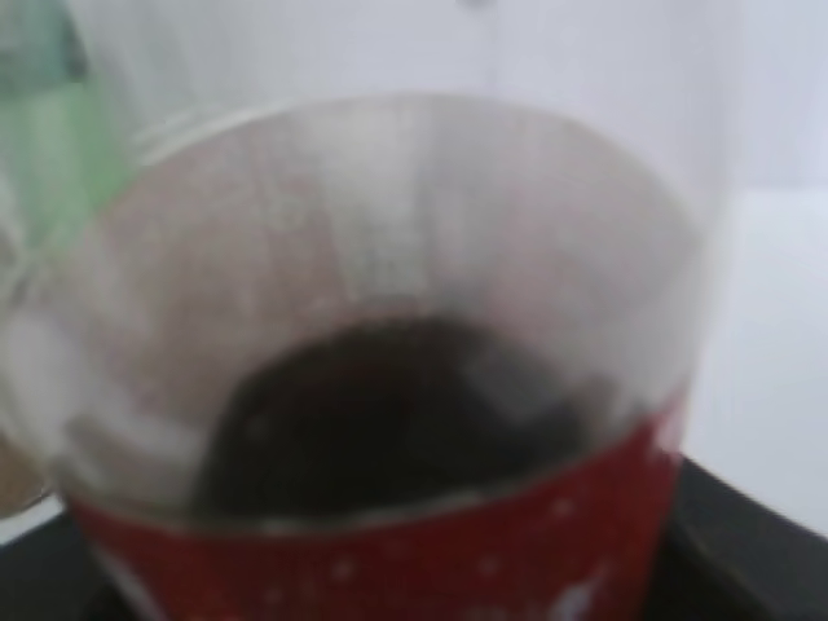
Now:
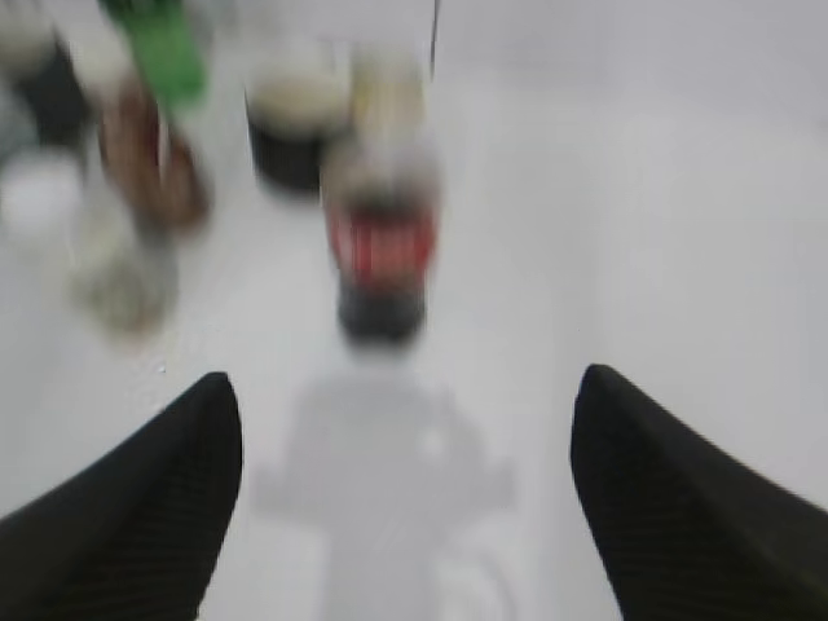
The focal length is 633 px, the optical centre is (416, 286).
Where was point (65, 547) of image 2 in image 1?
on the gripper
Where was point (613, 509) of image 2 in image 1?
on the gripper
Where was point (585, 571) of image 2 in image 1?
out of view
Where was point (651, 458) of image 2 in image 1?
on the gripper
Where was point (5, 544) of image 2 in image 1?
on the gripper
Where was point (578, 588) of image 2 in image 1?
out of view
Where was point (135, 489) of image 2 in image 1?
on the gripper
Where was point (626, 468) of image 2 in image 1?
on the gripper
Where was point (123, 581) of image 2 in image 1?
on the gripper
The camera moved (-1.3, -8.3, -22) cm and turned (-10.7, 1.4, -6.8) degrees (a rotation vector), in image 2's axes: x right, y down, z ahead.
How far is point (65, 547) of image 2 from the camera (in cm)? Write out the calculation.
In image 1: it moves with the camera, so can't triangulate
Depth by eye: about 6.8 cm
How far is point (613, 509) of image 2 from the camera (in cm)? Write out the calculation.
In image 1: it moves with the camera, so can't triangulate
Depth by eye: about 10.1 cm
